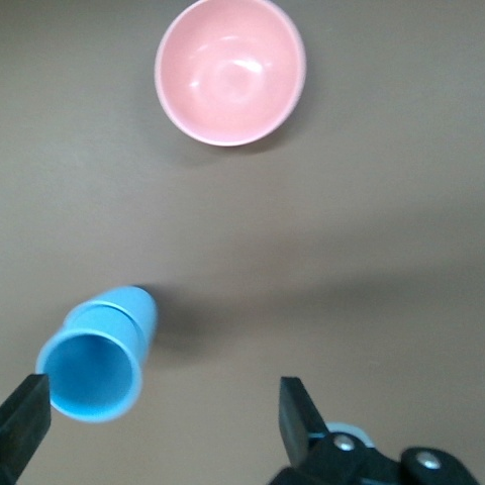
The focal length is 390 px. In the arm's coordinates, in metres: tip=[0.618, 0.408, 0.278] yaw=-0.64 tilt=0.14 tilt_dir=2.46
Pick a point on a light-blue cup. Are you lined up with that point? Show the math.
Light-blue cup: at (103, 358)
Where the gripper would land: (216, 269)
Gap right in the picture ~ -0.101 m
Gap up in the picture ~ -0.070 m
Picture right, in the arm's axes = (cos(yaw), sin(yaw)) = (cos(-0.64), sin(-0.64)) = (0.802, -0.597)
Picture up, in the arm's axes = (-sin(yaw), cos(yaw)) = (0.597, 0.802)
Move = gap right * picture right + gap up * picture up = -0.101 * (0.802, -0.597) + (-0.070) * (0.597, 0.802) = (-0.123, 0.004) m
Target = tip + move = (0.618, 0.408) + (-0.123, 0.004) = (0.495, 0.412) m
Distance to move = sqrt((-0.123)**2 + 0.004**2) = 0.123 m
Lined up (within 0.02 m)? 0.123 >= 0.02, so no
